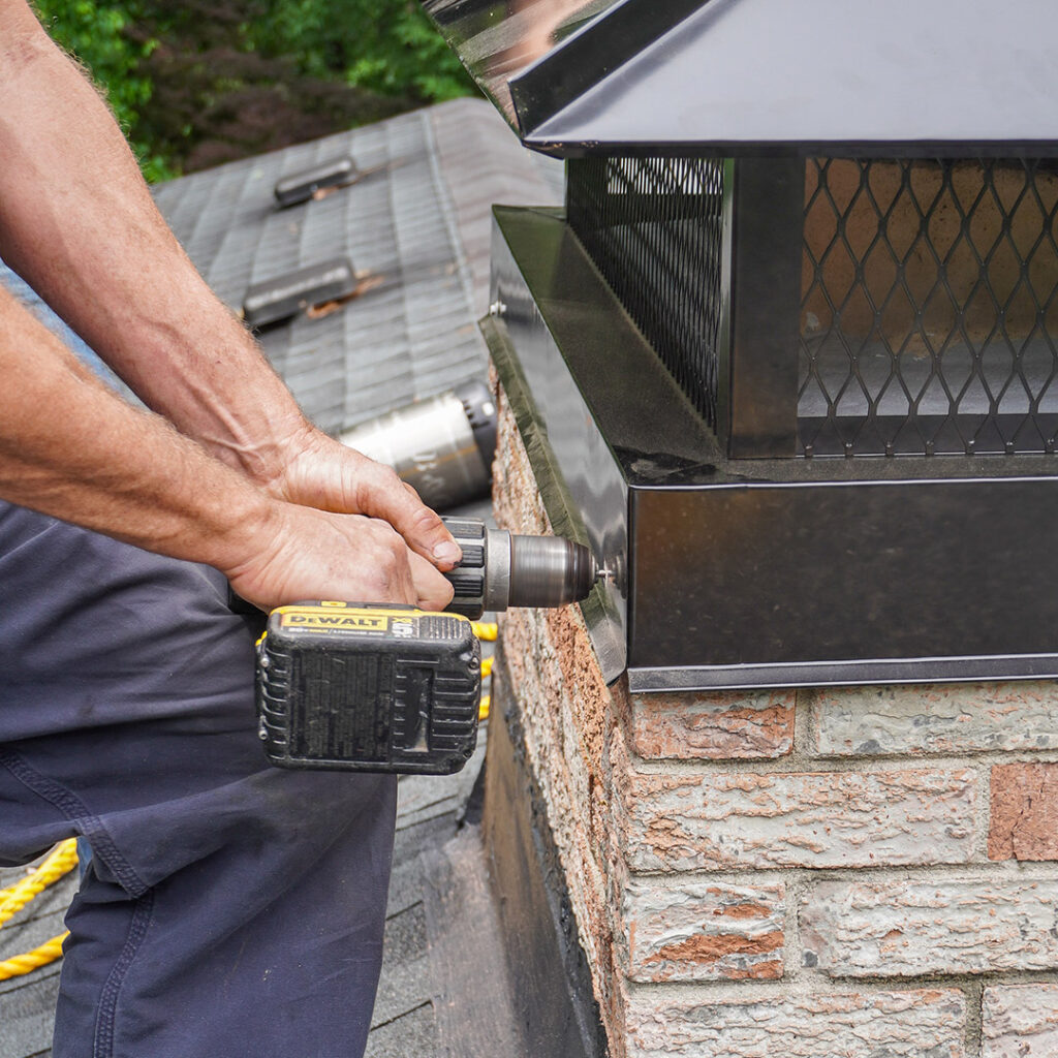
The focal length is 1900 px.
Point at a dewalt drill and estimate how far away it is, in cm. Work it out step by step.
Pixel: (403, 661)
Endpoints: (267, 747), (584, 547)
Size in the image = √((584 − 267)² + (747 − 547)²) = 375 px
Physical size ≈ 19.9 cm
Depth = focal length × physical size / size in the image = 1900 × 19.9 / 375 = 100.8 cm
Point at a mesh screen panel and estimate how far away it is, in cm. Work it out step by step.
Pixel: (659, 255)
Endpoints: (623, 158), (714, 429)
Size in the image = √((714 − 623)² + (429 − 158)²) = 286 px
Physical size ≈ 16.7 cm
Depth = focal length × physical size / size in the image = 1900 × 16.7 / 286 = 110.9 cm
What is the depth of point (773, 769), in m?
1.007
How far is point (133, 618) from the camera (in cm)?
114.6
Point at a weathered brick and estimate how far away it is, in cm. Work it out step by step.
Pixel: (796, 819)
Endpoints: (627, 822), (970, 816)
Size in the image = √((970 − 627)² + (822 − 816)²) = 343 px
Physical size ≈ 18.3 cm
Depth = focal length × physical size / size in the image = 1900 × 18.3 / 343 = 101.4 cm
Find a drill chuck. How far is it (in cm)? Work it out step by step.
Pixel: (516, 569)
Endpoints: (446, 573), (598, 574)
Size in the image = √((598 − 446)² + (574 − 573)²) = 152 px
Physical size ≈ 8.7 cm
Depth = focal length × physical size / size in the image = 1900 × 8.7 / 152 = 108.8 cm
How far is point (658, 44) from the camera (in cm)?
87.0
